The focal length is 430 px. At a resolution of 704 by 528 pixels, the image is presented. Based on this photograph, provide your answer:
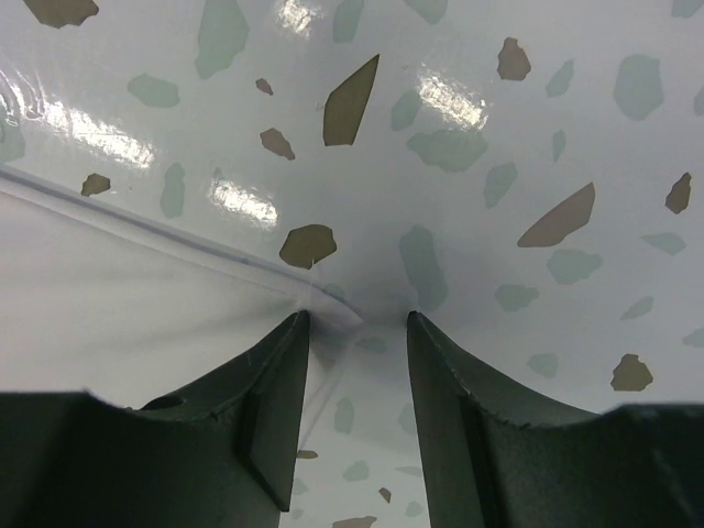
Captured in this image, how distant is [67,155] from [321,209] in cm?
7.7

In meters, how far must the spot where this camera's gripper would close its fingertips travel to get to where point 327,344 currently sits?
0.02

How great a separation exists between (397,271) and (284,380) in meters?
0.06

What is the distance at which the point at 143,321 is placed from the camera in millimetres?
153

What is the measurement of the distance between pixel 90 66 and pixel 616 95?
146 mm

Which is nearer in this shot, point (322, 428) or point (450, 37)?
point (450, 37)

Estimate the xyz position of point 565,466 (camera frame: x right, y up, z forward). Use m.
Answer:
(0.021, -0.020, 0.043)

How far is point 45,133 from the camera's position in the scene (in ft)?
0.41

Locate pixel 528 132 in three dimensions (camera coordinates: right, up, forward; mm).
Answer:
(49, 40, 125)

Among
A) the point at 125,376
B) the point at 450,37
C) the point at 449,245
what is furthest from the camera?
the point at 125,376

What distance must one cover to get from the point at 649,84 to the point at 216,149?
12.4cm

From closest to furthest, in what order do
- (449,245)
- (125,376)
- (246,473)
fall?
(246,473)
(449,245)
(125,376)

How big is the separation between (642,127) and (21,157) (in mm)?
183

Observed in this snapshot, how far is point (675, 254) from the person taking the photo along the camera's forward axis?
0.14m

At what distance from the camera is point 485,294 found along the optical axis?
0.15m

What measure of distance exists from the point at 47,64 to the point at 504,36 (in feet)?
0.41

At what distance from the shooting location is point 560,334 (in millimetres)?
156

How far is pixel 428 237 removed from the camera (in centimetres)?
13.9

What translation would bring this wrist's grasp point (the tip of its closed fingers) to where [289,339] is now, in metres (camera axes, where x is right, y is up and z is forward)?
(-0.017, 0.000, -0.034)

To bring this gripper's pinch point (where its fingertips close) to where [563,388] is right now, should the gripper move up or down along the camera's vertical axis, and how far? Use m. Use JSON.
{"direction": "down", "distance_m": 0.028}

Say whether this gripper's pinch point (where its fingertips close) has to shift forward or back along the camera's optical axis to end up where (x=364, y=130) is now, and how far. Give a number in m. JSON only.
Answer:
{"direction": "back", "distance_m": 0.025}

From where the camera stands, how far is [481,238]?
139 millimetres

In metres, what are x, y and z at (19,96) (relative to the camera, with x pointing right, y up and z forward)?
(-0.096, 0.049, 0.120)

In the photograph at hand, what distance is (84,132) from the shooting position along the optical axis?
12.4 centimetres

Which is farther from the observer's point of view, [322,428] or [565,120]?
[322,428]

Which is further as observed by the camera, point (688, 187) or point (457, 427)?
point (688, 187)

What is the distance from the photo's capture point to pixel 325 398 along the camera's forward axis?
0.17 m
